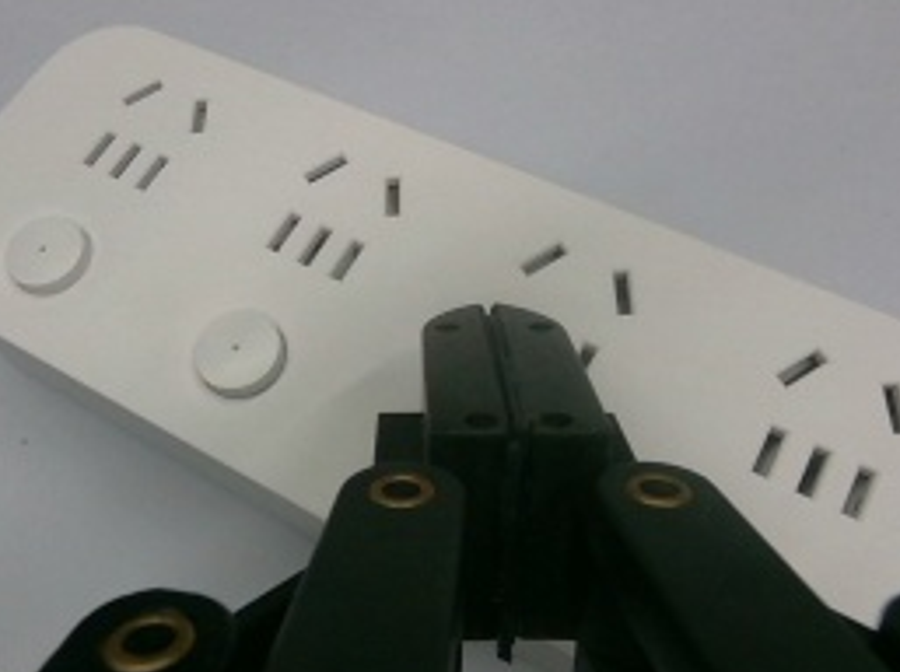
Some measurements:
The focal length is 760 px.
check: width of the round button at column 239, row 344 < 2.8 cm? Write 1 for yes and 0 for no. 1
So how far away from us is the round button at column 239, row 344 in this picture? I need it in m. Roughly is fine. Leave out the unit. 0.12
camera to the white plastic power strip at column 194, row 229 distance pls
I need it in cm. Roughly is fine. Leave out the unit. 13
